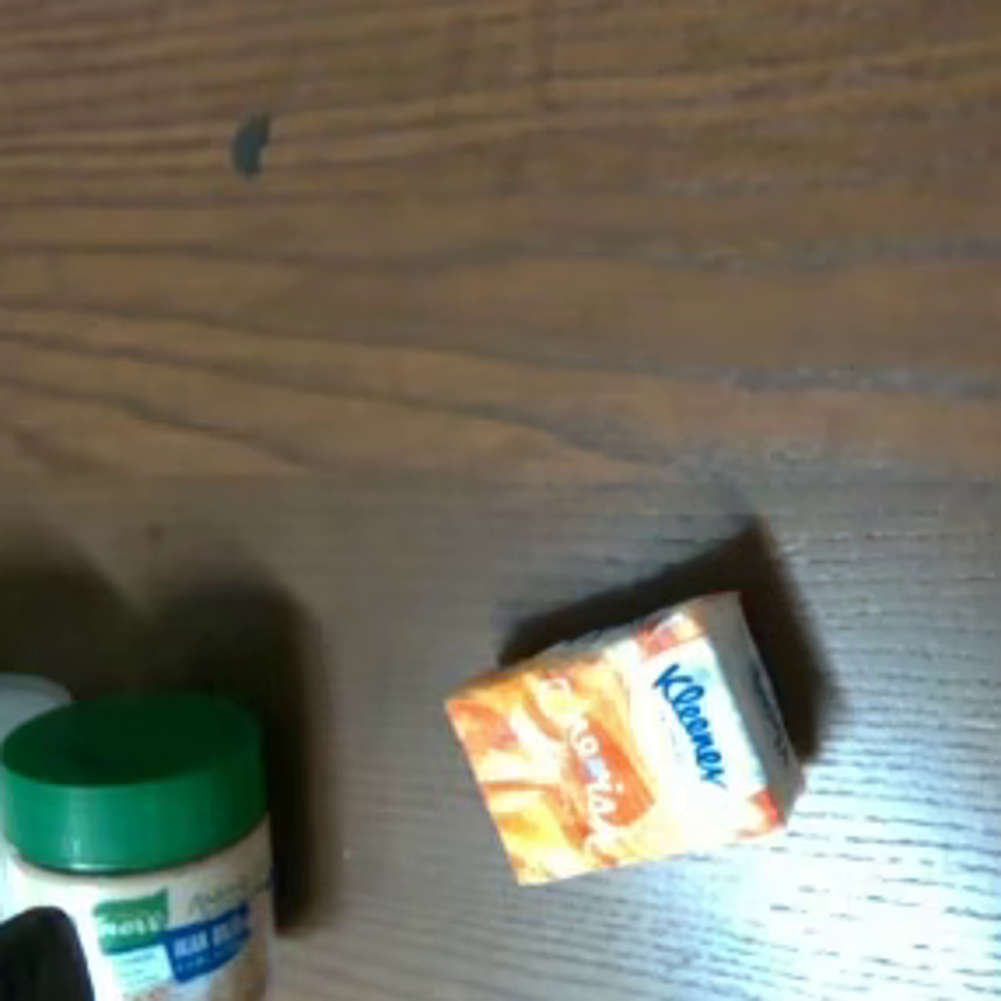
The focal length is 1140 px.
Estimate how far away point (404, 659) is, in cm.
30.7
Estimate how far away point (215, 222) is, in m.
0.294
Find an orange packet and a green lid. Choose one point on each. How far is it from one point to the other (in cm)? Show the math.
Orange packet: at (624, 740), depth ≈ 25.4 cm
Green lid: at (134, 771), depth ≈ 28.3 cm
Difference across the image ≈ 12.3 cm
Depth difference = 28.3 - 25.4 = 2.9 cm
Total distance = √(difference across the image² + depth difference²) = √(12.3² + 2.9²) = 12.6 cm
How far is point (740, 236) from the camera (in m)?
0.248
